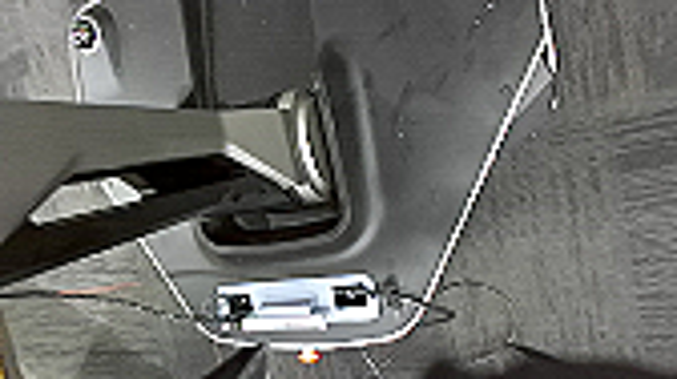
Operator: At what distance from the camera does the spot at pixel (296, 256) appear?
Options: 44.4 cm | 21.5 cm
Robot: 44.4 cm
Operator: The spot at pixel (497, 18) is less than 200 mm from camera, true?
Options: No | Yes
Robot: No
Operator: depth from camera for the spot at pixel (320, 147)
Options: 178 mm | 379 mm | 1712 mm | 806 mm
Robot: 379 mm
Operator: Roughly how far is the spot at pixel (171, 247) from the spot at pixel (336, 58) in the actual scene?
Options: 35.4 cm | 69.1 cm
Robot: 35.4 cm
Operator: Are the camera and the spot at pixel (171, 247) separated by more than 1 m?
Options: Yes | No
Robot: No
